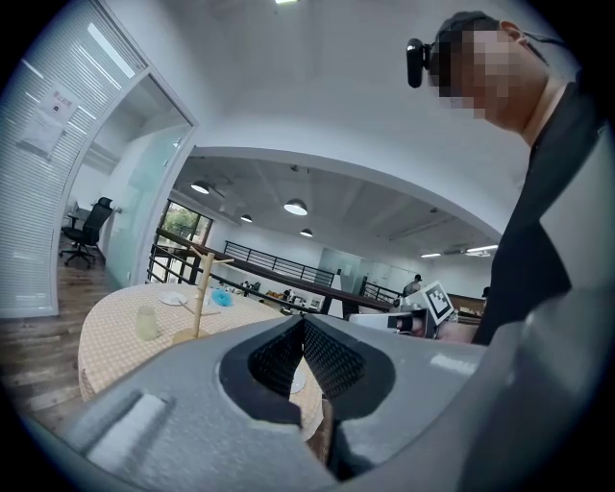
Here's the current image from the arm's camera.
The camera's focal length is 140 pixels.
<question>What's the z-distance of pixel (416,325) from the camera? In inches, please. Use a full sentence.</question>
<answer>Measured from the camera, pixel (416,325) is 7 in away.</answer>
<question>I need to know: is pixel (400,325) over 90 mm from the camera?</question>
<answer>Yes</answer>
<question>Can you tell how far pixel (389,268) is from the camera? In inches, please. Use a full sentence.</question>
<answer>Along the camera's viewing axis, pixel (389,268) is 246 in out.</answer>
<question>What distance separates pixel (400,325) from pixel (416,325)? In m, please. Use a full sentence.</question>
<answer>In the real scene, pixel (400,325) and pixel (416,325) are separated by 0.03 m, point to point.</answer>
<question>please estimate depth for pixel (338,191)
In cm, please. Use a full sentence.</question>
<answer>Measured from the camera, pixel (338,191) is 440 cm away.</answer>
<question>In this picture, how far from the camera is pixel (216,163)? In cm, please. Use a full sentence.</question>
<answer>Pixel (216,163) has a depth from the camera of 401 cm.</answer>
